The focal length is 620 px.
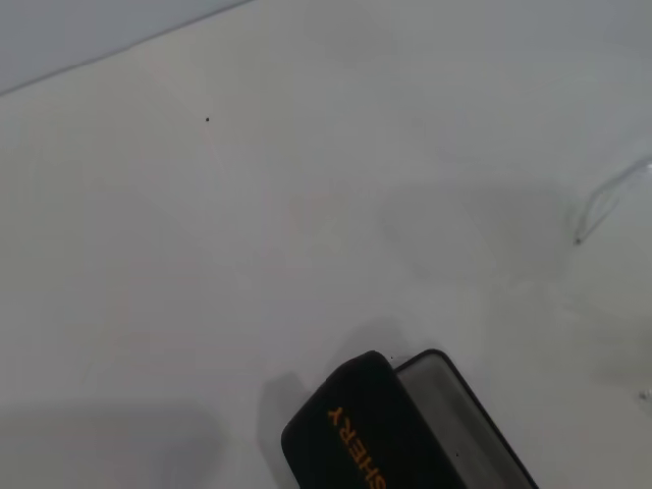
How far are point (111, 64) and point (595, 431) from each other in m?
0.319

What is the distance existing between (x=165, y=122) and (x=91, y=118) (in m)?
0.041

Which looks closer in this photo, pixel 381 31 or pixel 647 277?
pixel 647 277

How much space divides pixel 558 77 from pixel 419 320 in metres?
0.185

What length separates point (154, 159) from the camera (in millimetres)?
334

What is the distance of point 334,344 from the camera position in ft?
0.948

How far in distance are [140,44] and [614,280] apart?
29.7cm

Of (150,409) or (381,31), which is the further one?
(381,31)

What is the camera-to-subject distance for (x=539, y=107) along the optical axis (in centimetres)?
36.4

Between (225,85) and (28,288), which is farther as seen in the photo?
(225,85)

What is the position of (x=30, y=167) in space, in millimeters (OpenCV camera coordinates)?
(-152, -42, 329)

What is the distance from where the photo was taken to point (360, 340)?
29.0cm

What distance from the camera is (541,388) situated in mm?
284

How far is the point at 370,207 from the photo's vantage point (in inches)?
12.77

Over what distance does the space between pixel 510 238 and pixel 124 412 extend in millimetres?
204

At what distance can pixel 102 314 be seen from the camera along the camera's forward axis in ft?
0.955

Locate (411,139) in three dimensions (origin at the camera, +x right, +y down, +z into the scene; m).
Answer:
(0.051, -0.061, 0.348)

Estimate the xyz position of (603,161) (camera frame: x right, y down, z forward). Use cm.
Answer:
(15.8, -4.8, 34.9)

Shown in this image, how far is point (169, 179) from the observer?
12.92 inches

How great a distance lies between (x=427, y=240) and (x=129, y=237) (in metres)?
0.150

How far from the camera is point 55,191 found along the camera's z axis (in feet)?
1.058
